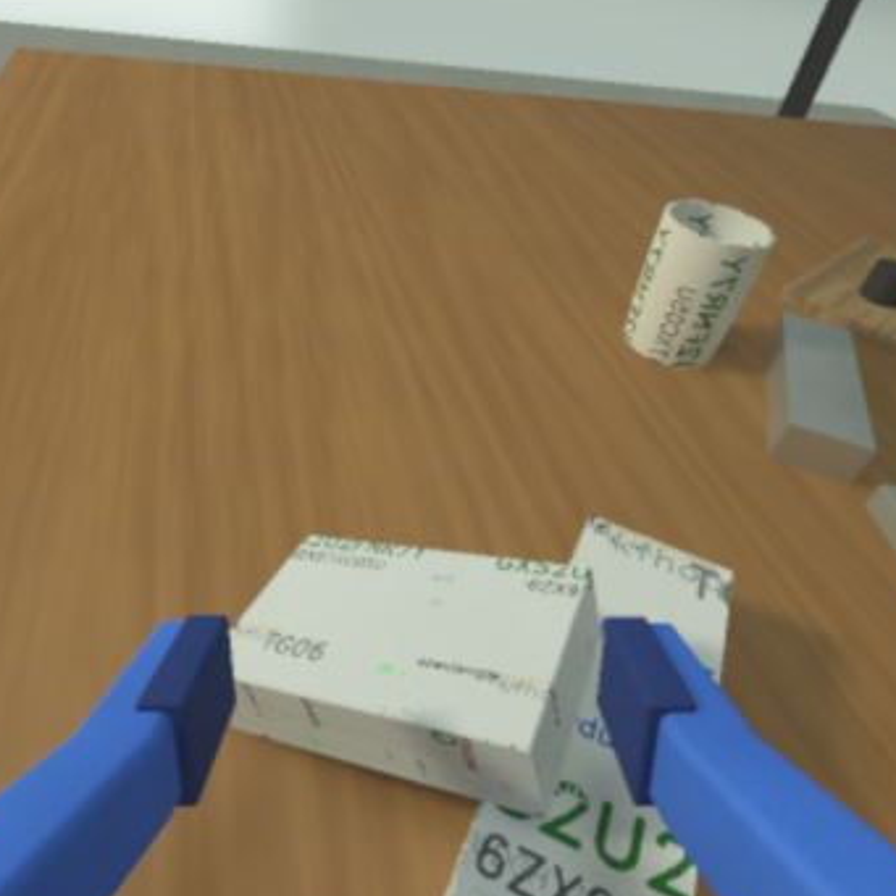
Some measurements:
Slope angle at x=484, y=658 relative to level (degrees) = 23
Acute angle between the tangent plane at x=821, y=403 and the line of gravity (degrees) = 90
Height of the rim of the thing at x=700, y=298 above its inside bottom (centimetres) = 5.8
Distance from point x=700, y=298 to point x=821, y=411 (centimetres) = 6.7
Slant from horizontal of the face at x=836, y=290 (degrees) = 0
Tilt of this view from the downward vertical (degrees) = 50
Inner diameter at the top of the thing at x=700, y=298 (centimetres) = 4.3
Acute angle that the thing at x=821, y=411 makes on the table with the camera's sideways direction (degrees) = 71
